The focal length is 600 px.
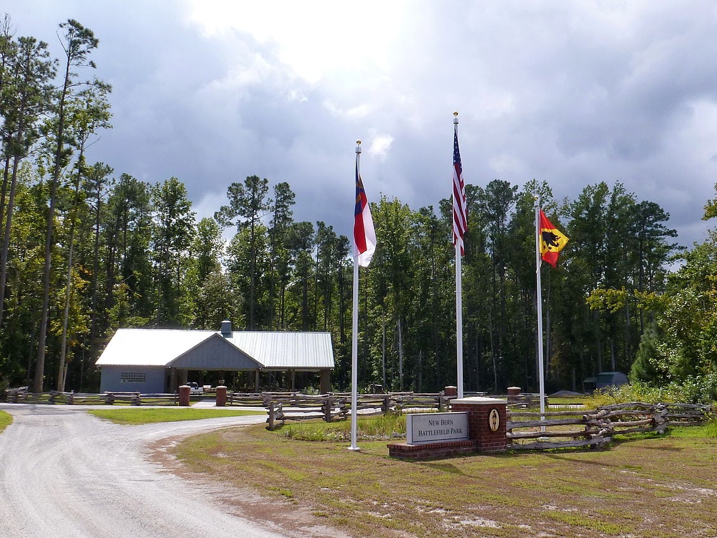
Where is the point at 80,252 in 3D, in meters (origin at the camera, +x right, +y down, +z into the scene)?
(-25.38, -1.50, 54.34)

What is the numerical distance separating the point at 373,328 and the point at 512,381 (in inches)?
599

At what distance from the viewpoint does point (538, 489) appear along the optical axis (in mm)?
9288

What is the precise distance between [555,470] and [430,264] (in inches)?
1932

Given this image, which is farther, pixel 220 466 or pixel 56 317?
pixel 56 317

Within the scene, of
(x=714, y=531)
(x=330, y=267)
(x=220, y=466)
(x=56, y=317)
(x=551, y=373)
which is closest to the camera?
(x=714, y=531)

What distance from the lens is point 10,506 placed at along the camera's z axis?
27.2ft

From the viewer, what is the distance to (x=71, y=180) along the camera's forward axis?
4127 cm

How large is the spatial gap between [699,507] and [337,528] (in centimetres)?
504

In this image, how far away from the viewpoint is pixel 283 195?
61.9 m

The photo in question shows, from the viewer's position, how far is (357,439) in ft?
54.8

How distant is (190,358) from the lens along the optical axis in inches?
1541

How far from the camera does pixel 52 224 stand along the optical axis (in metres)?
41.1

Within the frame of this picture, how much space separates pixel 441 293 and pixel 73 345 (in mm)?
33654

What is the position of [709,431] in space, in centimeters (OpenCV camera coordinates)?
(1012, 469, 1755)

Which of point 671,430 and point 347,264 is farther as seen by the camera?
point 347,264

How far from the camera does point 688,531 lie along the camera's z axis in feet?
23.2

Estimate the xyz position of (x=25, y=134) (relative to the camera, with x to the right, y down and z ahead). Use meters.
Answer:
(-21.41, -8.64, 38.20)

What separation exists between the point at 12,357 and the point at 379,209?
3304 cm

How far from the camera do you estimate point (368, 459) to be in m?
12.3

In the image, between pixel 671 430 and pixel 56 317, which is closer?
pixel 671 430

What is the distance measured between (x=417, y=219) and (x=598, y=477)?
50.2 meters

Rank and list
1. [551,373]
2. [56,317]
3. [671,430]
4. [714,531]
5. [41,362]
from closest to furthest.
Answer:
[714,531] < [671,430] < [41,362] < [56,317] < [551,373]
